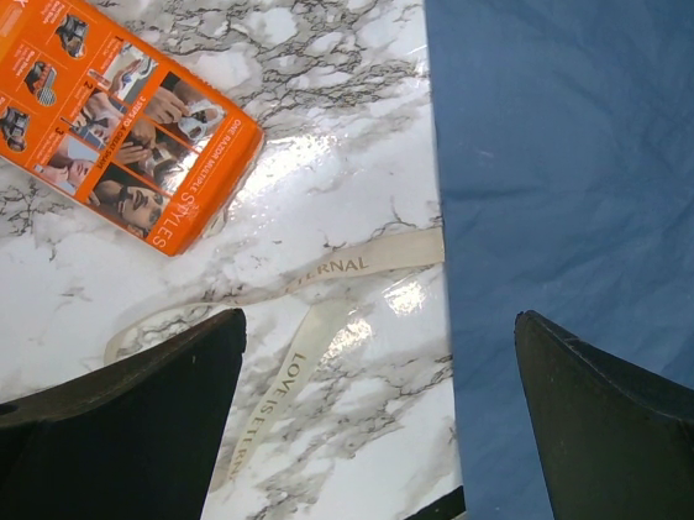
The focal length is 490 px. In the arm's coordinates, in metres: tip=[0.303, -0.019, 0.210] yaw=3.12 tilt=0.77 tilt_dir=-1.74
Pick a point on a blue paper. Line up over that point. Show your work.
Blue paper: at (613, 205)
Going straight down, the gripper lands at: (351, 255)
Error right in the picture: about 0.194 m
Error up in the picture: about 0.032 m
Picture right, in the arm's axes = (cos(yaw), sin(yaw)) = (cos(3.12), sin(3.12)) = (-1.000, 0.022)
Picture up, in the arm's axes = (-sin(yaw), cos(yaw)) = (-0.022, -1.000)
Move = error right * picture right + error up * picture up = 0.194 * (-1.000, 0.022) + 0.032 * (-0.022, -1.000) = (-0.195, -0.028) m
Target = tip + move = (0.303, -0.019) + (-0.195, -0.028) = (0.108, -0.047) m
Length of the move = sqrt((-0.195)^2 + (-0.028)^2) = 0.197 m
Lined up to begin with (within 0.02 m)? 0.197 >= 0.02, so no
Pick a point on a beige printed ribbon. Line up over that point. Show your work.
Beige printed ribbon: at (418, 248)
Going straight down, the gripper lands at: (351, 255)
Error right in the picture: about 0.047 m
Error up in the picture: about 0.003 m
Picture right, in the arm's axes = (cos(yaw), sin(yaw)) = (cos(3.12), sin(3.12)) = (-1.000, 0.022)
Picture up, in the arm's axes = (-sin(yaw), cos(yaw)) = (-0.022, -1.000)
Move = error right * picture right + error up * picture up = 0.047 * (-1.000, 0.022) + 0.003 * (-0.022, -1.000) = (-0.047, -0.002) m
Target = tip + move = (0.303, -0.019) + (-0.047, -0.002) = (0.256, -0.021) m
Length of the move = sqrt((-0.047)^2 + (-0.002)^2) = 0.047 m
Lined up to begin with (within 0.02 m)? 0.047 >= 0.02, so no
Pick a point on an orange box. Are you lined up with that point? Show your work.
Orange box: at (105, 119)
Going straight down, the gripper lands at: (351, 255)
Error right in the picture: about -0.144 m
Error up in the picture: about 0.086 m
Picture right, in the arm's axes = (cos(yaw), sin(yaw)) = (cos(3.12), sin(3.12)) = (-1.000, 0.022)
Picture up, in the arm's axes = (-sin(yaw), cos(yaw)) = (-0.022, -1.000)
Move = error right * picture right + error up * picture up = -0.144 * (-1.000, 0.022) + 0.086 * (-0.022, -1.000) = (0.142, -0.089) m
Target = tip + move = (0.303, -0.019) + (0.142, -0.089) = (0.445, -0.108) m
Length of the move = sqrt(0.142^2 + (-0.089)^2) = 0.168 m
Lined up (within 0.02 m)? 0.168 >= 0.02, so no
